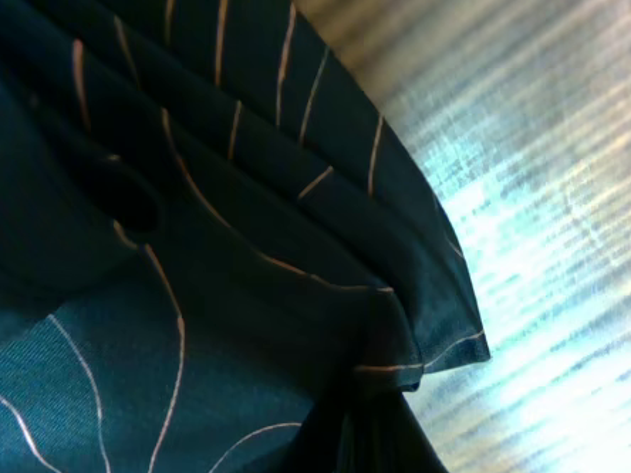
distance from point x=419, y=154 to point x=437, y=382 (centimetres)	5.4
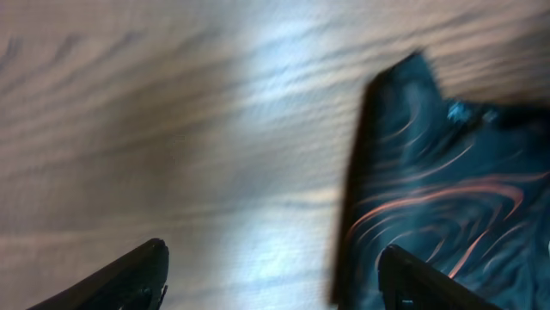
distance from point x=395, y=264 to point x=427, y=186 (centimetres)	15.4
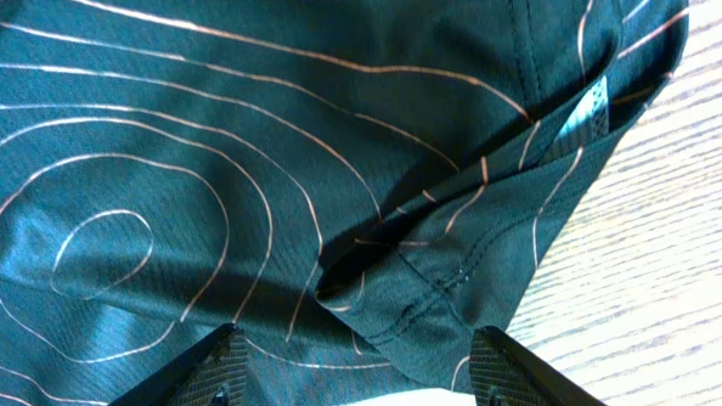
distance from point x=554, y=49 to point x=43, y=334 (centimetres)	16.9
